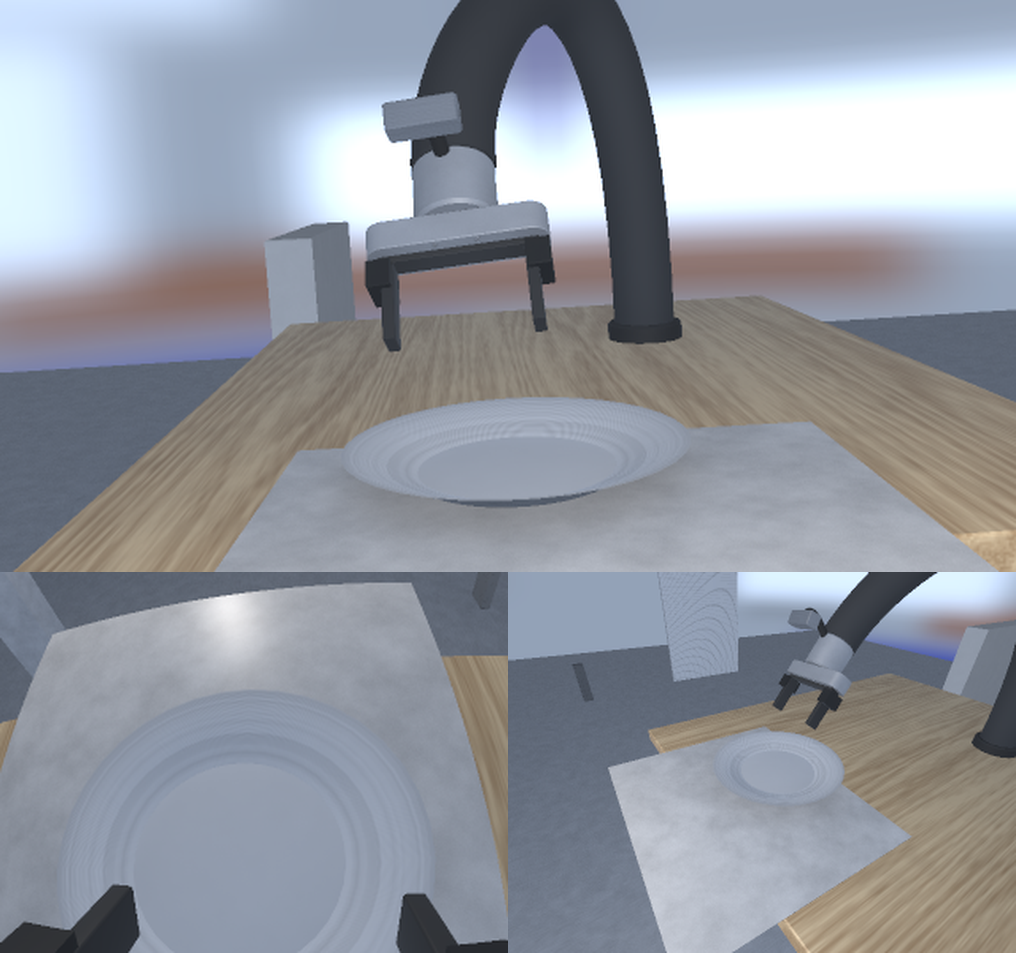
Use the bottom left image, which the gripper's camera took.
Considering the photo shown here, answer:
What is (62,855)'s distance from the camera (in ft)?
0.820

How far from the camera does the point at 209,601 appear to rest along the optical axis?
0.392 m

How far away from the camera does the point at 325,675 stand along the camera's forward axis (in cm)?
31.4

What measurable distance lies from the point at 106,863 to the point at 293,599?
0.294 m

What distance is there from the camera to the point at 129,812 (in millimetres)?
273

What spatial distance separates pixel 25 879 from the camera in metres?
0.271

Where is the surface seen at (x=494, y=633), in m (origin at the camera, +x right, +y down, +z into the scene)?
(0.901, -0.511, 1.259)

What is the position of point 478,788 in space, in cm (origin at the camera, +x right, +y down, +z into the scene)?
(15.6, 1.6, 24.4)

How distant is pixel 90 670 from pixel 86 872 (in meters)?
0.214

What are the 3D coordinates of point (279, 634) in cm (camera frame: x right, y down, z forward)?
(2.1, -11.6, 34.7)

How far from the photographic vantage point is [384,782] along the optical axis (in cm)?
24.1

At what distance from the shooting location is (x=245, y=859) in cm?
24.6

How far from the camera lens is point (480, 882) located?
213 millimetres

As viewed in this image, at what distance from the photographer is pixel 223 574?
1.669 metres
